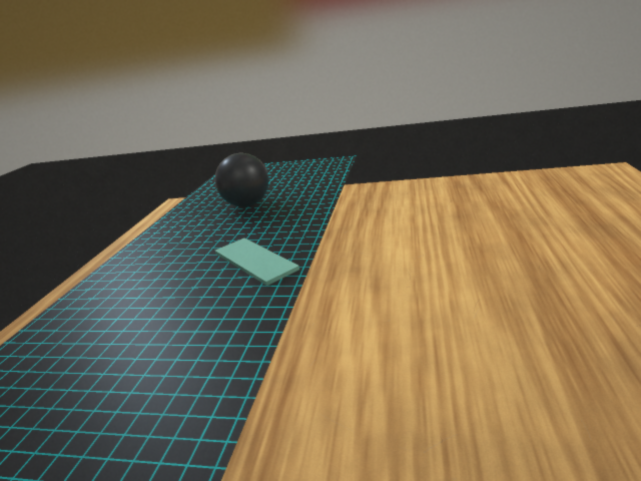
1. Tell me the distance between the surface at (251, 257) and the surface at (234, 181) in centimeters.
13.7
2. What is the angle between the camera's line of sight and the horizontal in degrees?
25
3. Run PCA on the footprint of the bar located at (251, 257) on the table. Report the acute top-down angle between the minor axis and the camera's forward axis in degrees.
51
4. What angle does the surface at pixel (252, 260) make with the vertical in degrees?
90
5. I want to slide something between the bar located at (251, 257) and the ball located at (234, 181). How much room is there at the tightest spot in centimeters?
8.4
